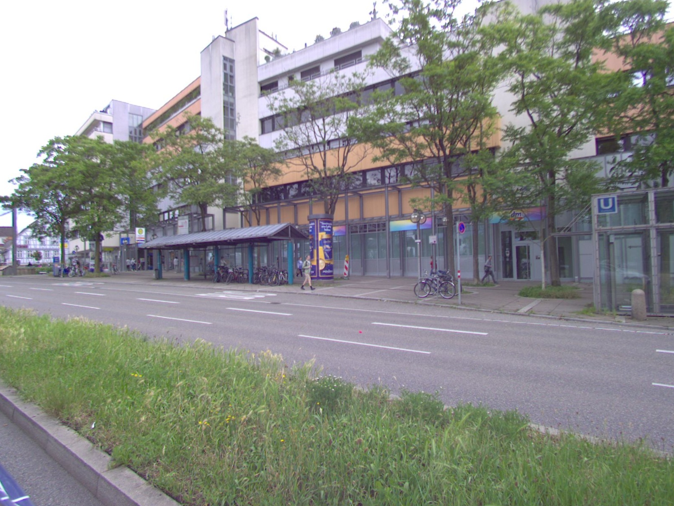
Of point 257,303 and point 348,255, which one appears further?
point 348,255

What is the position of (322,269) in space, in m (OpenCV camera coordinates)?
(-0.86, 0.98, 25.06)

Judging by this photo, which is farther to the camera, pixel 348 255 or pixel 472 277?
pixel 348 255

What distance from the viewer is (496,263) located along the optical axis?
2798 cm

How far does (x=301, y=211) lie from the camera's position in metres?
37.1

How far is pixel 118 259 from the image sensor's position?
59.8 meters

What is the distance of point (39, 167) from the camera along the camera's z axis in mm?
39488

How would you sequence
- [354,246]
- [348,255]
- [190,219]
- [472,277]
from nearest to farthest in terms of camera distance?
[472,277] → [348,255] → [354,246] → [190,219]

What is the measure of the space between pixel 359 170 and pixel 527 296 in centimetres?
1908

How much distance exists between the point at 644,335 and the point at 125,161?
39434 mm

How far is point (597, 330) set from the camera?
34.3 feet

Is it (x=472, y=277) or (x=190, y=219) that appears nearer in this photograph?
(x=472, y=277)

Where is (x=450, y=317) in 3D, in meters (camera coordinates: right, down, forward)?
(3.54, 1.96, 13.36)

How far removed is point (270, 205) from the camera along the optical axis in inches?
1540

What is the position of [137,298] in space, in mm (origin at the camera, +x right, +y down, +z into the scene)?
(-9164, 2049, 19092)

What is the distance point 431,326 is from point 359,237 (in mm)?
23164

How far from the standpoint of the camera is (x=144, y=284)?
98.1 feet

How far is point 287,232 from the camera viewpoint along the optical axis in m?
27.0

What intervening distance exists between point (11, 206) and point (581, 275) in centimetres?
4896

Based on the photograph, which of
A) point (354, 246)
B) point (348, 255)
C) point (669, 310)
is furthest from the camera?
point (354, 246)

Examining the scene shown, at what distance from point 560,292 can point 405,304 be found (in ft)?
21.2

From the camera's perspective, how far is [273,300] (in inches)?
760

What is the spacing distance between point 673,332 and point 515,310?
4268mm
